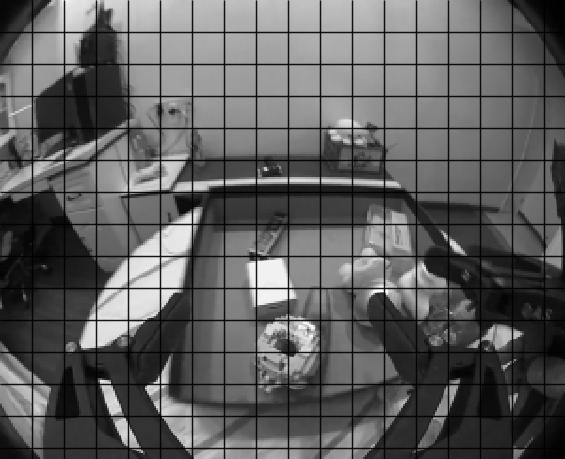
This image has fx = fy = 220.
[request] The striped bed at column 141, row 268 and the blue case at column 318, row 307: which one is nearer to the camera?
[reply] the blue case
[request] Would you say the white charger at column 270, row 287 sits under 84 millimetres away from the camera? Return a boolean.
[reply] false
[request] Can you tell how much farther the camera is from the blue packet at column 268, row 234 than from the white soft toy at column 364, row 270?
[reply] approx. 72 millimetres
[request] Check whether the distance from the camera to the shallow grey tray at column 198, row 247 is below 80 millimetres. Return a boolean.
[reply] false
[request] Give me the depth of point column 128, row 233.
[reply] approx. 957 millimetres
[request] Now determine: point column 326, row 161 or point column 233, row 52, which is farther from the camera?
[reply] point column 326, row 161
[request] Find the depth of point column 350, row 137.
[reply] approx. 998 millimetres
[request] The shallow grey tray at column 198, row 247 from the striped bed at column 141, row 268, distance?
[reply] approx. 96 millimetres
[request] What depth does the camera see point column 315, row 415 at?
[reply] approx. 127 millimetres
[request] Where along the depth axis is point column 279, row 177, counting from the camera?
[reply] approx. 1023 millimetres
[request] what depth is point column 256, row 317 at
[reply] approx. 195 millimetres
